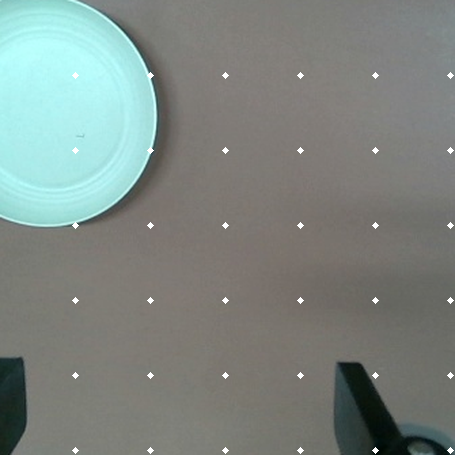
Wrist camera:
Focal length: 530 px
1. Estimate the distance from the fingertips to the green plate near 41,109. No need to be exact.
43 centimeters
